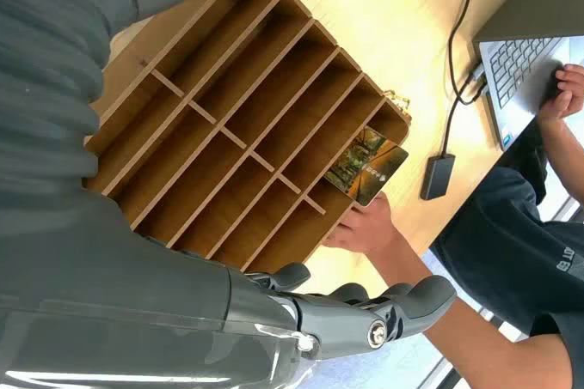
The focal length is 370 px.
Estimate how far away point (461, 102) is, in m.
0.527
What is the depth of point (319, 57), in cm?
27.4
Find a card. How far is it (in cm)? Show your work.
Pixel: (365, 167)
Opposite edges: (344, 192), (387, 139)
Size in pixels = sqrt((387 - 344)^2 + (192 - 139)^2) = 68 px
Actual size: about 5.6 cm
Depth = focal length * actual size / size in pixels = 370 * 5.6 / 68 = 30.5 cm
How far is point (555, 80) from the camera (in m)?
0.652
